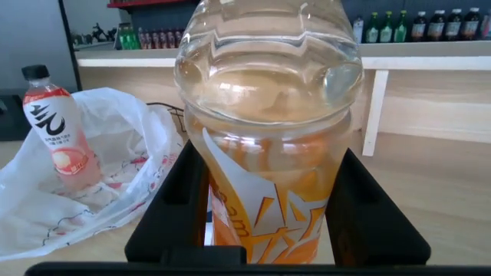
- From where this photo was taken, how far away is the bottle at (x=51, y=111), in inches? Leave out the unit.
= 15.4
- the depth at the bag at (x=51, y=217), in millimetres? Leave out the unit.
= 395
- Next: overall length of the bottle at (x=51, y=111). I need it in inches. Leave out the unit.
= 8.6
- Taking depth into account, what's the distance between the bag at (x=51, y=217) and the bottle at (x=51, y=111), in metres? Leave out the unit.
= 0.169
